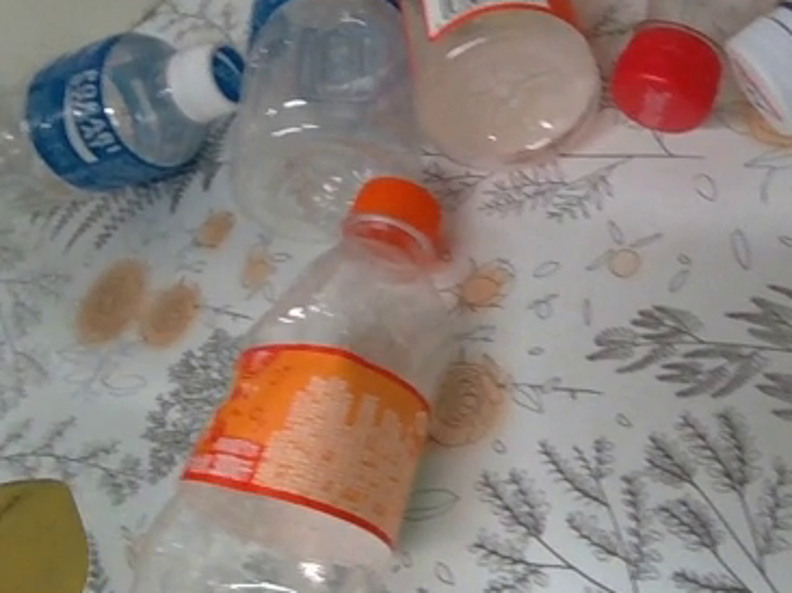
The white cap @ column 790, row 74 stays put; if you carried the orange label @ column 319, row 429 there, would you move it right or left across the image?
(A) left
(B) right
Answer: (B)
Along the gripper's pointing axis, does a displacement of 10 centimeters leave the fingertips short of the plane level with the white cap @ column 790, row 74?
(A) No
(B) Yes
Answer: (B)
